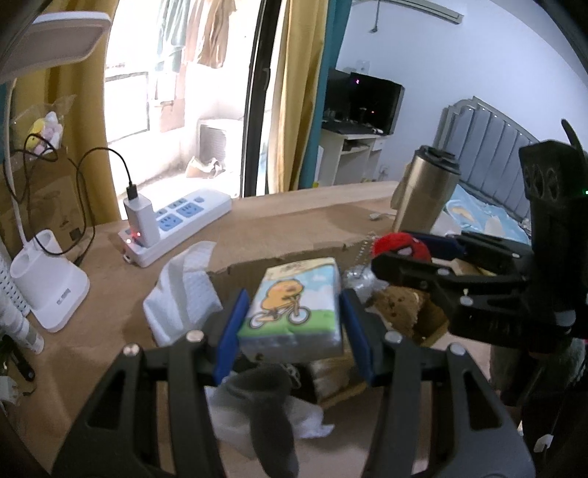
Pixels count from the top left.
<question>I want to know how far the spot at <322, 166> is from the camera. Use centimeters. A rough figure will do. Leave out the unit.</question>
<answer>125</answer>
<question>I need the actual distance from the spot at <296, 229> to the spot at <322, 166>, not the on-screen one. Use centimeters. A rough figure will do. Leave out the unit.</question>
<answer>99</answer>
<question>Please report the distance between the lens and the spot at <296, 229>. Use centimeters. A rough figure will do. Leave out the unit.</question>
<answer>36</answer>
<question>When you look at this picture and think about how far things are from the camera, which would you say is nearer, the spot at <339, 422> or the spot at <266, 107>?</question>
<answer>spot at <339, 422></answer>
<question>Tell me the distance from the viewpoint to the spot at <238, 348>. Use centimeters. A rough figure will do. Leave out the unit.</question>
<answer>9</answer>
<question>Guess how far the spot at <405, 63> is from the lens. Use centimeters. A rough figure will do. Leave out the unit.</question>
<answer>133</answer>
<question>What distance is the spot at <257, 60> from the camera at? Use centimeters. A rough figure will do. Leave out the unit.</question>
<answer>82</answer>
